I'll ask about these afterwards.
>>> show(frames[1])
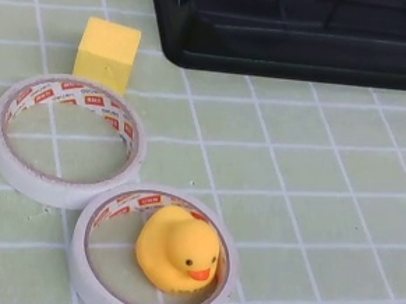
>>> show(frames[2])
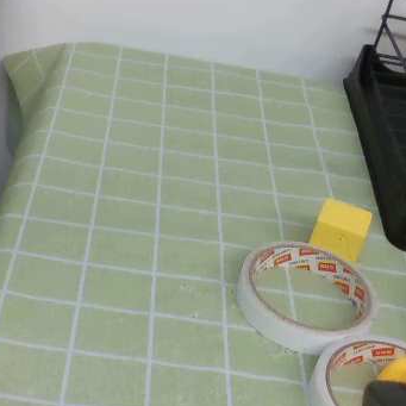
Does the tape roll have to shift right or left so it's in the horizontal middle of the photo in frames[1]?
right
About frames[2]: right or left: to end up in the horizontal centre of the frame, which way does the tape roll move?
left
